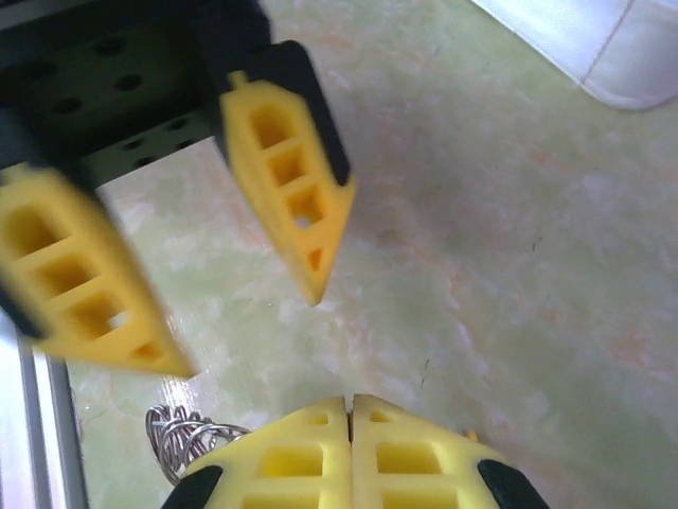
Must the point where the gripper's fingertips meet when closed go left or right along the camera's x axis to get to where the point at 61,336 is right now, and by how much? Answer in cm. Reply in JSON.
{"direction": "left", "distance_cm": 6.8}

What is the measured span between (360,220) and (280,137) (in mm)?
190

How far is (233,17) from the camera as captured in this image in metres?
0.104

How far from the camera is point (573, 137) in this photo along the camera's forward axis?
31.6 centimetres

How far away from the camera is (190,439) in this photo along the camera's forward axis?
0.258m

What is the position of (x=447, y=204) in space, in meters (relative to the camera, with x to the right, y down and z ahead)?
(0.078, -0.038, 0.304)

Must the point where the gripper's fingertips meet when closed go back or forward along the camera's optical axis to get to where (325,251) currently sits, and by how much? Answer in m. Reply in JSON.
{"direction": "forward", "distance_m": 0.029}

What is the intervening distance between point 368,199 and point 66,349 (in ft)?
0.783

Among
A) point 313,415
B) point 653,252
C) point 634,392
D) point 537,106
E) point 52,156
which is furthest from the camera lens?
point 537,106

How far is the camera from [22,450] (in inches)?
10.59

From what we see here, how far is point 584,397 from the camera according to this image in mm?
249

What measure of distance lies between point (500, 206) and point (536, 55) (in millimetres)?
151

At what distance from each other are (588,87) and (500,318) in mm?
204

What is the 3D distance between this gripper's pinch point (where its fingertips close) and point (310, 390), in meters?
0.181

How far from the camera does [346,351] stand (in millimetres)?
272

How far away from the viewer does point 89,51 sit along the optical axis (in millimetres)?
96

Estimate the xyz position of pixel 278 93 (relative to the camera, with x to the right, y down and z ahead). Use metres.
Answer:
(-0.017, -0.042, 0.108)

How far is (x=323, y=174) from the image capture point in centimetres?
11.6

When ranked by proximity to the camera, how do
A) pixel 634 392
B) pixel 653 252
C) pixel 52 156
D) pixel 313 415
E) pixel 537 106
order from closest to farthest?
1. pixel 313 415
2. pixel 52 156
3. pixel 634 392
4. pixel 653 252
5. pixel 537 106

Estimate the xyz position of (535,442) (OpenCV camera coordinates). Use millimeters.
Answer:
(115, 111, 243)

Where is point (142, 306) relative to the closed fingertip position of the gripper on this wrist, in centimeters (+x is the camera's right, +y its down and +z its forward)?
(-5.4, -2.3, 1.4)

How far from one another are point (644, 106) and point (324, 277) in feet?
1.076

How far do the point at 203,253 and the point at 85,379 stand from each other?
0.116 m

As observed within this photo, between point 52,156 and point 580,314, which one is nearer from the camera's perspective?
point 52,156

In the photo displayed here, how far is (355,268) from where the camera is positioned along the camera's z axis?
29.2cm

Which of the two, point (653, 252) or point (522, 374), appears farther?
point (653, 252)

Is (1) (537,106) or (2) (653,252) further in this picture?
(1) (537,106)
